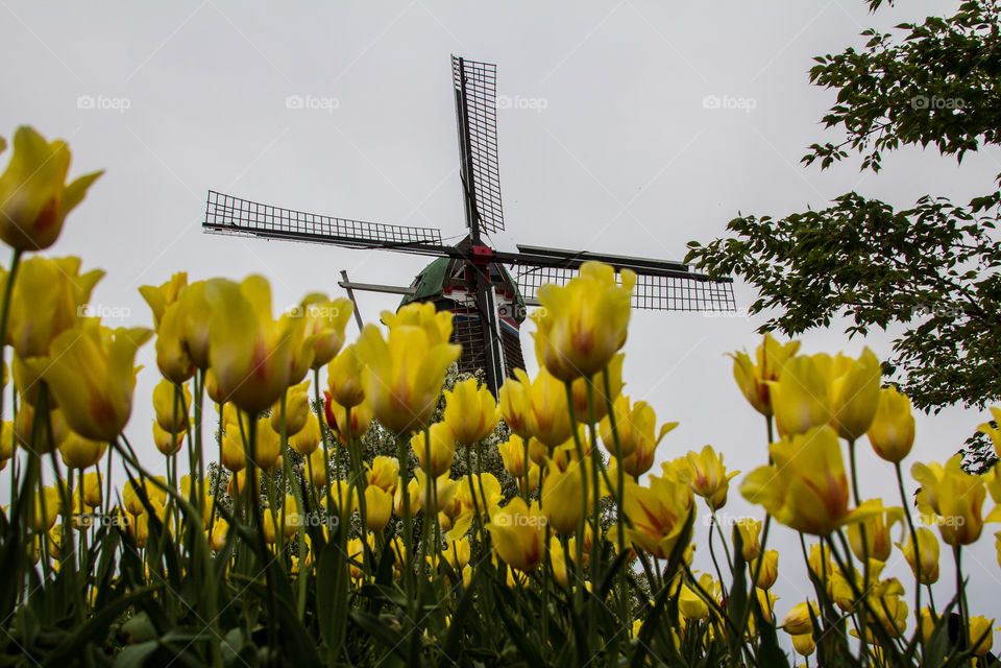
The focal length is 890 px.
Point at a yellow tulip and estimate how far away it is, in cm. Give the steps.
Location: (805, 483)
Opposite edges: (770, 450), (861, 519)
Span in pixels = √((861 - 770)² + (519 - 450)²) = 114 px
True span ≈ 6.2 cm
Distance = focal length × true span / span in pixels = 890 × 6.2 / 114 = 48.4 cm
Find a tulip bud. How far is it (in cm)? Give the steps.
Location: (583, 320)
Opposite edges: (551, 373), (614, 270)
Span in pixels = √((614 - 551)² + (373 - 270)²) = 121 px
True span ≈ 7.6 cm
Distance = focal length × true span / span in pixels = 890 × 7.6 / 121 = 55.9 cm
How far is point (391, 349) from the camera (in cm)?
59.0
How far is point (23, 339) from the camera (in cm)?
51.3
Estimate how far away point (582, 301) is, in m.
0.569
